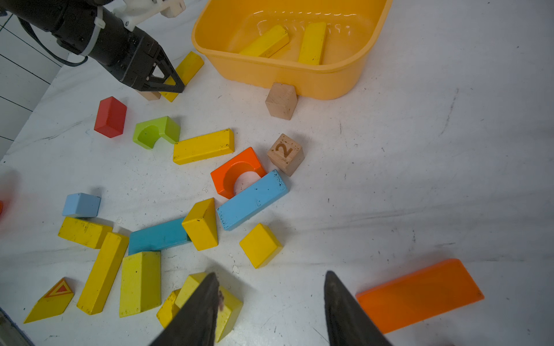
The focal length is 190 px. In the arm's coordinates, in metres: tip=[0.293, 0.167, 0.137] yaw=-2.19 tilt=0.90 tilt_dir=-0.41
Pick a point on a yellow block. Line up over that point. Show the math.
Yellow block: at (99, 284)
Spot straight below the gripper: (299, 271)
Error right in the image ≈ -0.257 m
Error up in the image ≈ -0.019 m
Image right, in the arm's axes = (cos(yaw), sin(yaw)) = (cos(-2.19), sin(-2.19)) = (-0.580, -0.814)
Image up, in the arm's axes = (-sin(yaw), cos(yaw)) = (0.814, -0.580)
Move = error right * image right + error up * image up = -0.257 * (-0.580, -0.814) + (-0.019) * (0.814, -0.580) = (0.134, 0.220) m
New position = tip + move = (0.293, 0.167) + (0.134, 0.220) = (0.427, 0.387) m
Length of the move = sqrt(0.134^2 + 0.220^2) = 0.258 m
Already lined up (within 0.02 m)? 0.258 >= 0.02, so no
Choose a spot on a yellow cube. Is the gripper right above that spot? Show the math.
Yellow cube: at (260, 245)
Spot straight below the gripper: (299, 271)
Error right in the image ≈ -0.033 m
Error up in the image ≈ 0.023 m
Image right, in the arm's axes = (cos(yaw), sin(yaw)) = (cos(-2.19), sin(-2.19)) = (-0.580, -0.814)
Image up, in the arm's axes = (-sin(yaw), cos(yaw)) = (0.814, -0.580)
Move = error right * image right + error up * image up = -0.033 * (-0.580, -0.814) + 0.023 * (0.814, -0.580) = (0.038, 0.014) m
New position = tip + move = (0.293, 0.167) + (0.038, 0.014) = (0.331, 0.181) m
Length of the move = sqrt(0.038^2 + 0.014^2) = 0.040 m
Lined up (within 0.02 m)? 0.040 >= 0.02, so no
